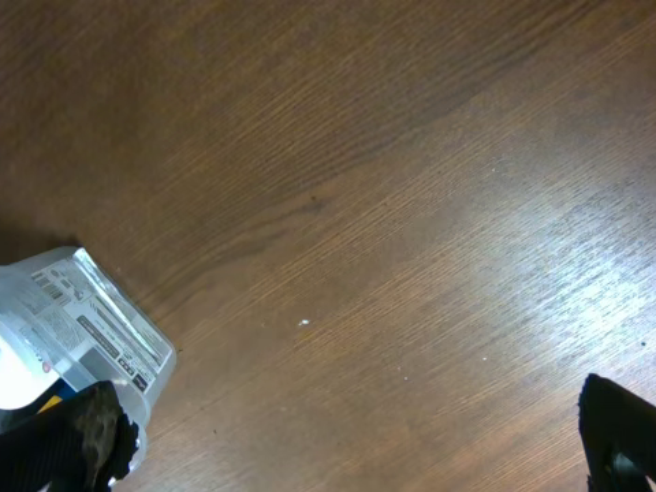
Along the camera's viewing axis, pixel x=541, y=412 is 33.7 centimetres out.
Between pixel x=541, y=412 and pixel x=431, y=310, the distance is 12.4 centimetres.
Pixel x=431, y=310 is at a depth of 31.4 centimetres.
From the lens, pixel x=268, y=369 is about 32.6 centimetres away.
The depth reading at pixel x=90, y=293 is 28.1 centimetres.
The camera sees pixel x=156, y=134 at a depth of 28.2 centimetres.
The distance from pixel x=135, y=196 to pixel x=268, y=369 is 15.2 centimetres.
